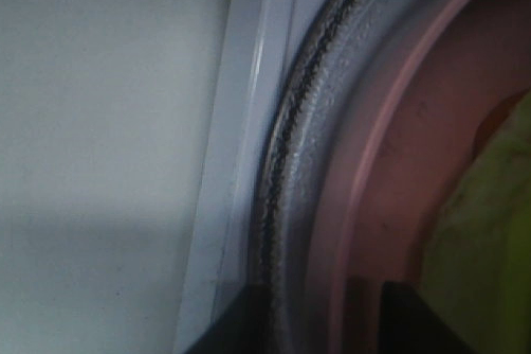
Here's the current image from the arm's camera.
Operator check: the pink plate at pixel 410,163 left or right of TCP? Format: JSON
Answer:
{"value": "right"}
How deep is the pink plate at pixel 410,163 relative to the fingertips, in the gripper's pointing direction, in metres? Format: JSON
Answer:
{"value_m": 0.042}
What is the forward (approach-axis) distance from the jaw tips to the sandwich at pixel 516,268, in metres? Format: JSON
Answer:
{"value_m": 0.032}
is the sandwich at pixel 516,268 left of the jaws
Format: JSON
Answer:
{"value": false}
